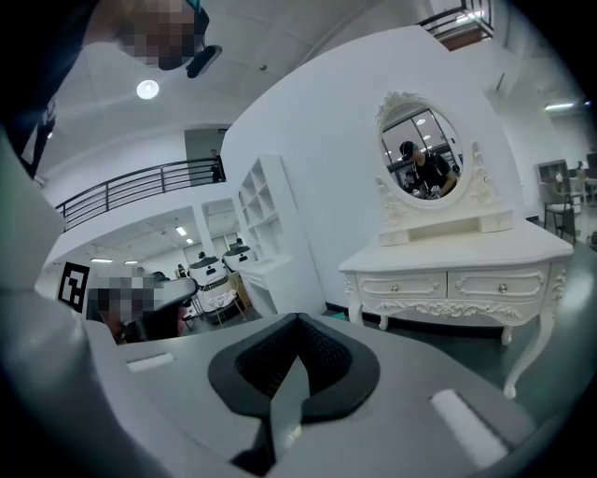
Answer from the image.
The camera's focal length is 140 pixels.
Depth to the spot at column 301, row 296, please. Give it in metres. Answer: About 1.3 m.
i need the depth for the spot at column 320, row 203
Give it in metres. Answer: About 1.2 m.
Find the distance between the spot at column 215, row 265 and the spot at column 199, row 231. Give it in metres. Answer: About 1.2 m.
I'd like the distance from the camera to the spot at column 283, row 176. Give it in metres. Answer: About 1.4 m.
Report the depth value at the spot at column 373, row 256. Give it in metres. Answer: About 0.7 m.
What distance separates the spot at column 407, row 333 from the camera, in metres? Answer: About 0.8 m.
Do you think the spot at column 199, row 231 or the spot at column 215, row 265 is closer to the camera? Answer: The spot at column 215, row 265.
